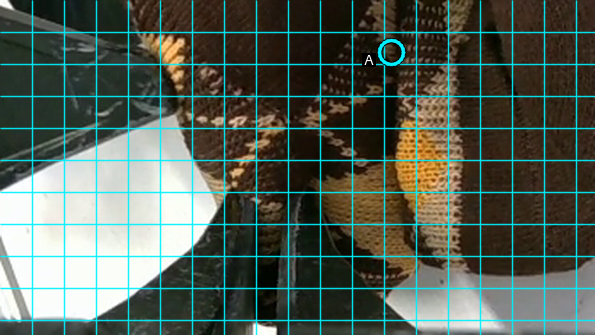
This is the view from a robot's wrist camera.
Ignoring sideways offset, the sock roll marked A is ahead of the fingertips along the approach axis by 8 mm.
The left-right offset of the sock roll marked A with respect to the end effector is 22 mm right.
